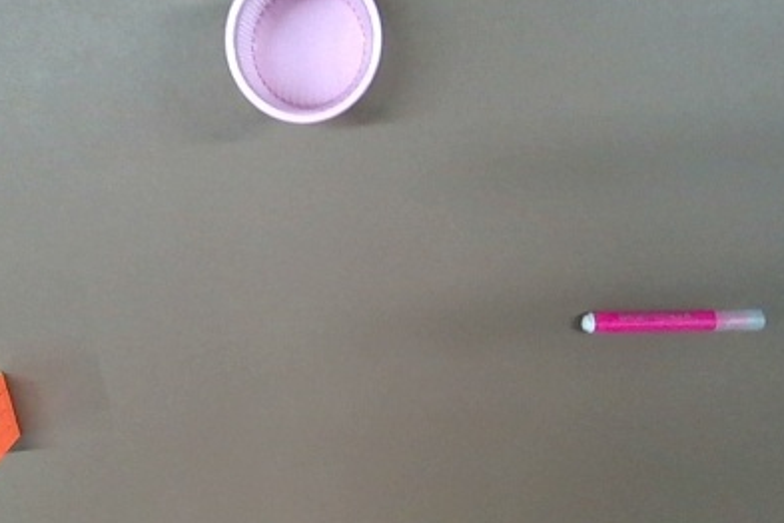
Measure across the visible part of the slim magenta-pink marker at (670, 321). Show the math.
True span ≈ 14.0 cm
Opposite edges: (581, 323), (764, 319)
Span in the image = √((764 − 581)² + (323 − 319)²) = 183 px
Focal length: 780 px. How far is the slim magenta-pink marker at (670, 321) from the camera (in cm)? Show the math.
Depth = focal length × true span ÷ span in the image = 780 × 14.0 ÷ 183 = 59.7 cm
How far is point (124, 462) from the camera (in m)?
0.659
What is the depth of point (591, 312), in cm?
59.2
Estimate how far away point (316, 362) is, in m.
0.618
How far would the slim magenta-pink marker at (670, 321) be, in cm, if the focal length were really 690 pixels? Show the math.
Depth = focal length × true span ÷ span in the image = 690 × 14.0 ÷ 183 = 52.8 cm
